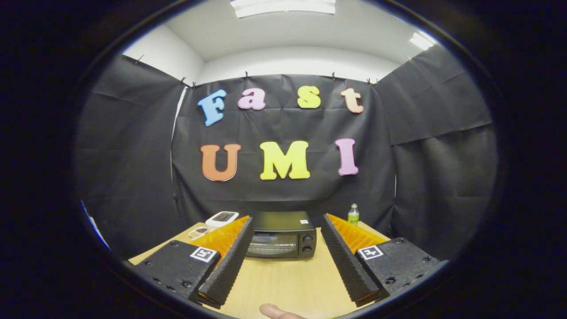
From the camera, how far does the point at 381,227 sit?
908 millimetres

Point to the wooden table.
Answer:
(283, 278)

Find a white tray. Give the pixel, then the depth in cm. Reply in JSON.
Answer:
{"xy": [222, 218], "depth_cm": 62.2}

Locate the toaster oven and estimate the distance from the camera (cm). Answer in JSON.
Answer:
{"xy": [282, 234], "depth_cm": 45.4}

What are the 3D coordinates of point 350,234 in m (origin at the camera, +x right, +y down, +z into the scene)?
(0.053, 0.066, 0.099)

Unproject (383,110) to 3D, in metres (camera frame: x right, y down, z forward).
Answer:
(0.950, -0.619, 1.101)

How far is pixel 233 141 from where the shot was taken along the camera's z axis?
1057 millimetres

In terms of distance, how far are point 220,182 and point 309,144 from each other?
73.6 cm

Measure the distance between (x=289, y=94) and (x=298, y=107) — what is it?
0.18 metres

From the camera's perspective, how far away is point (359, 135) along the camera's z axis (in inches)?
41.73

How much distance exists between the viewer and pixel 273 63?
1.26 metres

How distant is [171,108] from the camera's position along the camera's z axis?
3.118 feet

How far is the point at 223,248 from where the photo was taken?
0.08 m

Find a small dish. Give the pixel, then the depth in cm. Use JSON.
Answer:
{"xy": [198, 231], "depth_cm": 63.2}

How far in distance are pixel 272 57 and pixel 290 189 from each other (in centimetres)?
173.6

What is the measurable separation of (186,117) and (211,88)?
443 mm

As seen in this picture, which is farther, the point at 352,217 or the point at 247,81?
the point at 247,81

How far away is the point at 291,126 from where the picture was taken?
1102mm

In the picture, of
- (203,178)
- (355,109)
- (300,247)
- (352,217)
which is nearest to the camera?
(300,247)

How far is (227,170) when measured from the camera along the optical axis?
1.00 metres

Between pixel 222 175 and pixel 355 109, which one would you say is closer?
pixel 222 175
